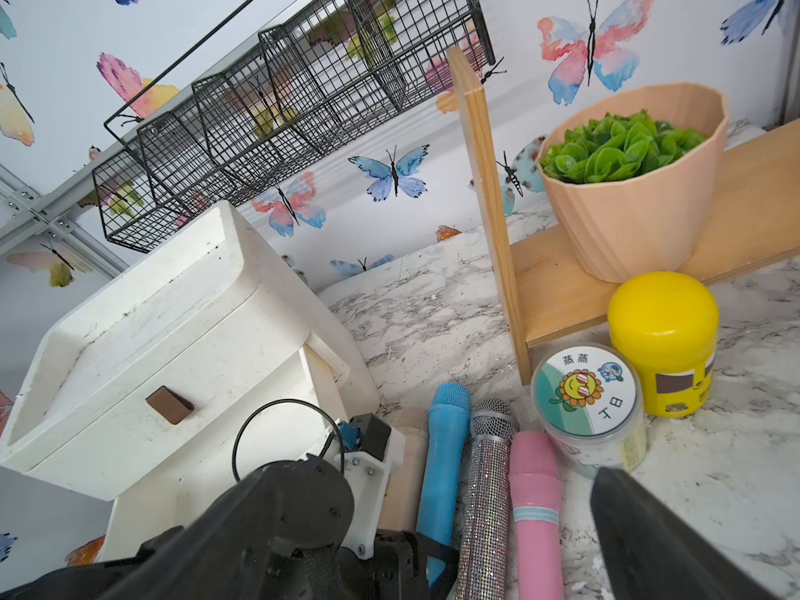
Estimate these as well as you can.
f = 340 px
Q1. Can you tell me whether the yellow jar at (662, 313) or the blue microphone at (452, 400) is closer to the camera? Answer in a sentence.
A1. Of the yellow jar at (662, 313) and the blue microphone at (452, 400), the lower depth value goes to the yellow jar.

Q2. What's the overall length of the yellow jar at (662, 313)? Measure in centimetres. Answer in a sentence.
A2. Physically, the yellow jar at (662, 313) is about 12.2 centimetres in length.

